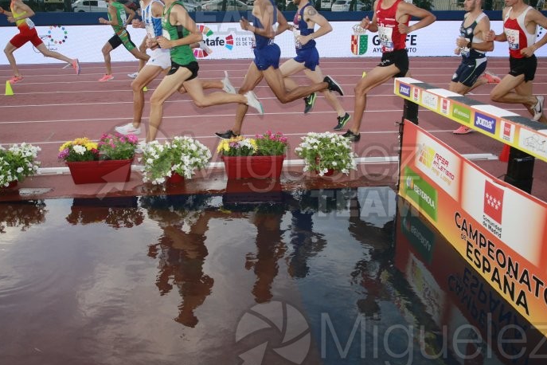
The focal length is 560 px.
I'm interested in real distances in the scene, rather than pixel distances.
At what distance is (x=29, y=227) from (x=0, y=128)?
5.34 meters

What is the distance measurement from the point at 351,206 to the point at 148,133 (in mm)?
3164

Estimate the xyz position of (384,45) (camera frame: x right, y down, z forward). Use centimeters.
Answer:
(160, -197, 813)

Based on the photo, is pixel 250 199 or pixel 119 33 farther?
pixel 119 33

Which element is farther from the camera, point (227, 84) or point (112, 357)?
point (227, 84)

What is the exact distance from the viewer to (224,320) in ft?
12.9

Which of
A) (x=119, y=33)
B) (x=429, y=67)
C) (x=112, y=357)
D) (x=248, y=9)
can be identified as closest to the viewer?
(x=112, y=357)

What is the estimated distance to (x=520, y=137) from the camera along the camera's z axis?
12.3 feet

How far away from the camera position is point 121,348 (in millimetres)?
3636

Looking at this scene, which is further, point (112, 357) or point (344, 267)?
point (344, 267)

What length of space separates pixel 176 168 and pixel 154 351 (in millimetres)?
3260

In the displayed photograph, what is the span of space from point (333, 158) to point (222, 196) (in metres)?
1.41

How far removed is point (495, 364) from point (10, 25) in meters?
21.2

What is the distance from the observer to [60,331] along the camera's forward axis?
383 cm

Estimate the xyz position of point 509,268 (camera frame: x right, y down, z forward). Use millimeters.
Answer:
(1675, 613, 4050)

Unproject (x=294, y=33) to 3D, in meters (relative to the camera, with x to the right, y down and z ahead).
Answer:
(0.34, -2.36, 8.86)

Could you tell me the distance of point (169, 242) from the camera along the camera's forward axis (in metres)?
5.27

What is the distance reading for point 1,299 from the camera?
4.27 m

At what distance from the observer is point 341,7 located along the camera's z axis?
1278 inches

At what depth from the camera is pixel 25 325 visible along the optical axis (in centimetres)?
391

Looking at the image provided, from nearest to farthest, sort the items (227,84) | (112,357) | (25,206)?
(112,357), (25,206), (227,84)

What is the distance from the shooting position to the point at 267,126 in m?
9.98

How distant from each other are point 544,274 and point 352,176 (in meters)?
3.73
